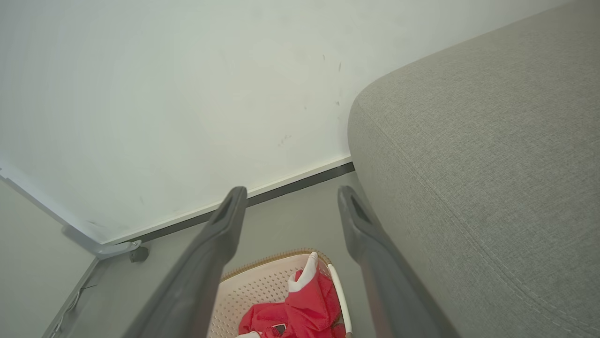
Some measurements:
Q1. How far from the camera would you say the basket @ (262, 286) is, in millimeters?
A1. around 524 millimeters

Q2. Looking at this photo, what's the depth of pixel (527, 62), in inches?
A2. around 11.2 inches

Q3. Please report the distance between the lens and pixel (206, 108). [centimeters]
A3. around 63.3 centimeters

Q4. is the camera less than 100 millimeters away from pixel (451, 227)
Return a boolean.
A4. false

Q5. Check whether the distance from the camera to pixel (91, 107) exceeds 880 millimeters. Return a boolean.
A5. false

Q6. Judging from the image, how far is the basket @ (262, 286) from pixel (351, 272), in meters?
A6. around 0.217 meters

